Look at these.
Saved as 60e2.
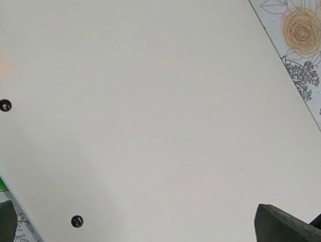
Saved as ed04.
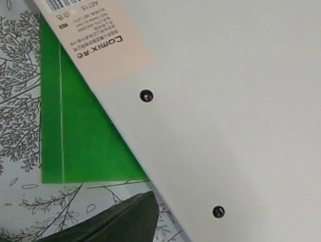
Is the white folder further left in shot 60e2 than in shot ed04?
yes
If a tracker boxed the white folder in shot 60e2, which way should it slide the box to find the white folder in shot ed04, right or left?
right
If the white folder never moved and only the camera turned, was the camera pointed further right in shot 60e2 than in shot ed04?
yes
